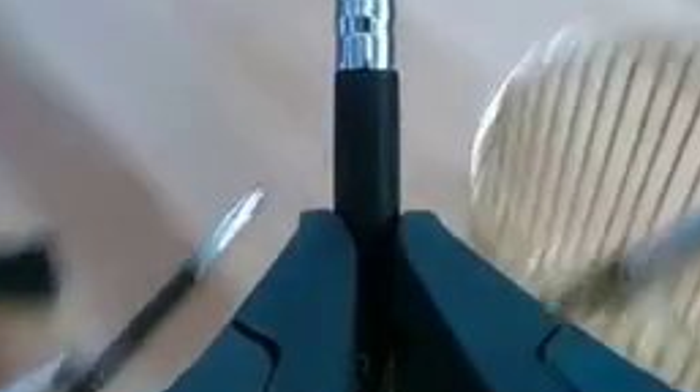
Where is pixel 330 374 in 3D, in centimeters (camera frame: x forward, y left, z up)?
(6.8, 0.2, -1.3)

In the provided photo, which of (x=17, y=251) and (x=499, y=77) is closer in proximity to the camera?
(x=17, y=251)

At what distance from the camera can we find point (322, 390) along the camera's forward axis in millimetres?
65

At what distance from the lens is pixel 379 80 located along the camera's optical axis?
102 mm

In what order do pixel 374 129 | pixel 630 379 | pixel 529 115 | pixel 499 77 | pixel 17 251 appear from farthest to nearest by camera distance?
pixel 499 77, pixel 17 251, pixel 529 115, pixel 374 129, pixel 630 379

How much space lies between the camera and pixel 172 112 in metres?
0.337

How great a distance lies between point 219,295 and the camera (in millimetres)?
289

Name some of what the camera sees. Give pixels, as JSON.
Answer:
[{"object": "glass cup", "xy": [665, 202]}]

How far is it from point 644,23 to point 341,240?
11.64 inches

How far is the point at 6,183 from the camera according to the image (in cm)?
31.8

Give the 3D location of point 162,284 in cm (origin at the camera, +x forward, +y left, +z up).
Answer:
(29.2, 6.2, -2.9)

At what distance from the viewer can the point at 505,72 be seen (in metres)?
0.344

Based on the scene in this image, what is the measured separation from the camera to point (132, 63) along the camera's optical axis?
1.156 feet

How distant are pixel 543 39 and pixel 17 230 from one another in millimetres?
213

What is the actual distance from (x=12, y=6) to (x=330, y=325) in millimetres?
346

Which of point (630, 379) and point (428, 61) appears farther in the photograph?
point (428, 61)

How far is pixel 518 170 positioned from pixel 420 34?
0.153 meters

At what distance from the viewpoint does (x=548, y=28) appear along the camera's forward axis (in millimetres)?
357
